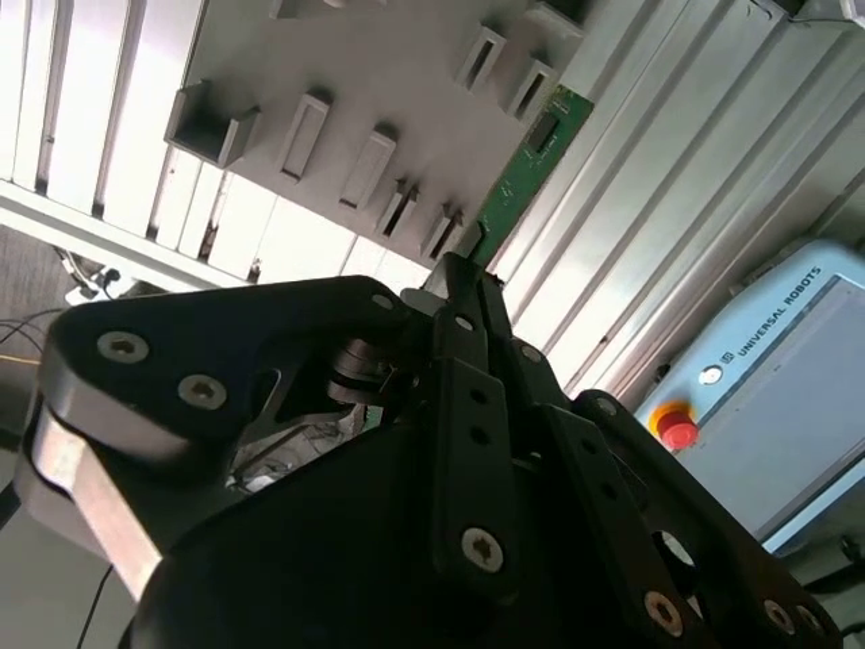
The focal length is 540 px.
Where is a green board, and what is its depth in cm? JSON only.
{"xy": [565, 111], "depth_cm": 15.3}
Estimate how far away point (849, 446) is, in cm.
45.7
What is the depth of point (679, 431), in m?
0.413
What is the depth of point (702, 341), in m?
0.400
